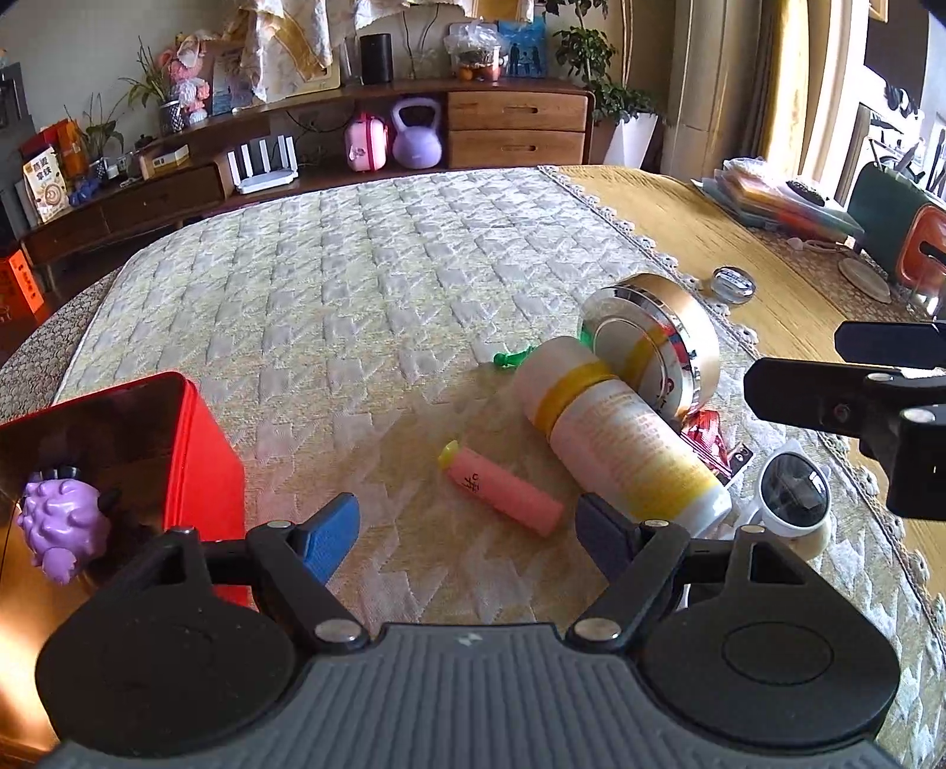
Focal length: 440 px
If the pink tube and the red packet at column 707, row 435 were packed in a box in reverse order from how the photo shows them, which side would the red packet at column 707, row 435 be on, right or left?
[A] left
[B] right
[A]
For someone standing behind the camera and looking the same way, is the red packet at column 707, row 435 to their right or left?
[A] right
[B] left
[A]
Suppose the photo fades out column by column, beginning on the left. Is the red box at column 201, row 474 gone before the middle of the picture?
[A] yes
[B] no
[A]
